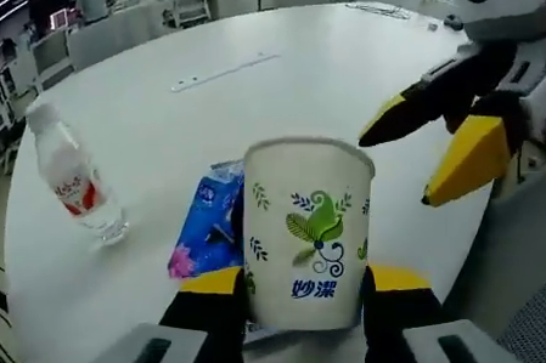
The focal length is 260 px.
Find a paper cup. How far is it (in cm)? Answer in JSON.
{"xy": [307, 183], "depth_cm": 10.2}
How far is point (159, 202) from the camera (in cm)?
27.4
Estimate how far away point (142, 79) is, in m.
0.541
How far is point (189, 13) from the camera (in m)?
2.623
